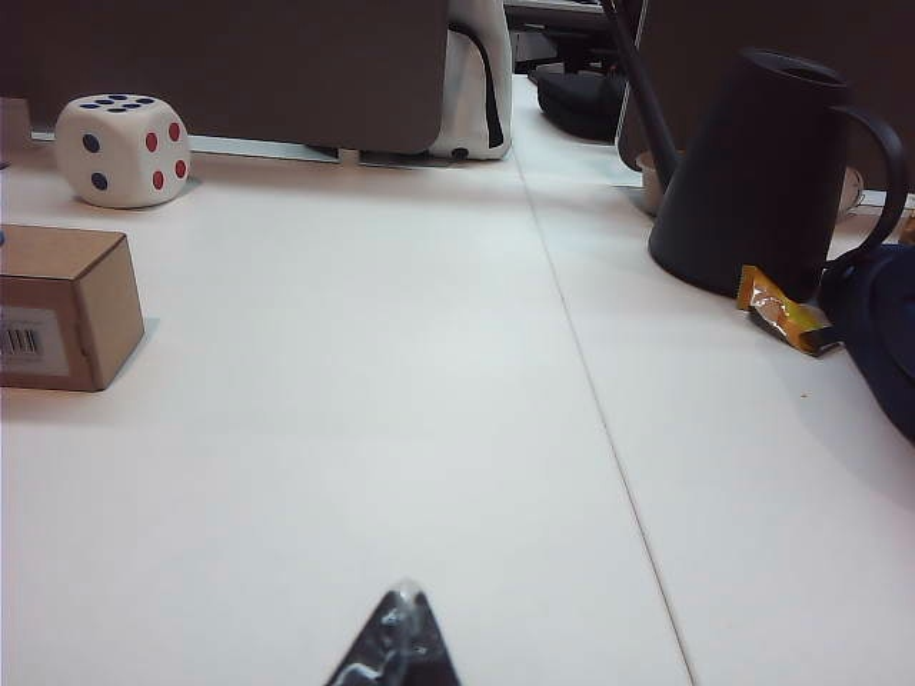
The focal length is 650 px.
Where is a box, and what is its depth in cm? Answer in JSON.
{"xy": [65, 309], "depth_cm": 32.8}
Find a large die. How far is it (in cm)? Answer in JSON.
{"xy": [123, 147], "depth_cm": 53.8}
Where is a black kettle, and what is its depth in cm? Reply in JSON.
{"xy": [767, 172], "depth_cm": 48.4}
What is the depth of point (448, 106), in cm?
73.6
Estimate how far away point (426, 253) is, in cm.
54.6
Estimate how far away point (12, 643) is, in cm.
22.8
